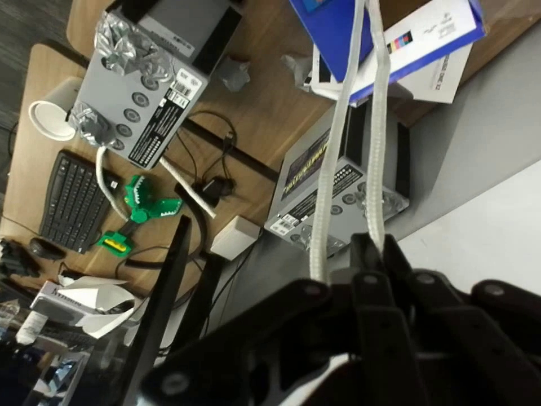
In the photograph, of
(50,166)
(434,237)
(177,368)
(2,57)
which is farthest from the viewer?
(2,57)

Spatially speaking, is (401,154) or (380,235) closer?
(380,235)

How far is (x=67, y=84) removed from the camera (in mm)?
850

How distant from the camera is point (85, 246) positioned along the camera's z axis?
4.432ft

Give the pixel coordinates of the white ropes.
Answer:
[332, 149]

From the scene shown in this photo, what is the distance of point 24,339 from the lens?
1895 millimetres

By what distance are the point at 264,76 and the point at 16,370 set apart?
7.911ft

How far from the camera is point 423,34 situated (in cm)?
44.7

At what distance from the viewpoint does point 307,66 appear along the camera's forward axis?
721mm

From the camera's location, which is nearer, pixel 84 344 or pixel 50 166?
pixel 50 166

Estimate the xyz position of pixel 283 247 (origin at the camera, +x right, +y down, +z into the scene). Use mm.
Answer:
(36, 118, 1082)

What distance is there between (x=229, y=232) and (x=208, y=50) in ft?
1.960

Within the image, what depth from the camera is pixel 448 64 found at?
0.552 meters

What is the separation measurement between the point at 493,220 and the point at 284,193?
362mm

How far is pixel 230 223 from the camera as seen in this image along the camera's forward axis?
1.124m

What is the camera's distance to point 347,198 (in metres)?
0.661

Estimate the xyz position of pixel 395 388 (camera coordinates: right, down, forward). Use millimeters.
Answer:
(23, 34, 73)

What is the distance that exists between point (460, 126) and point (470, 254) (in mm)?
247
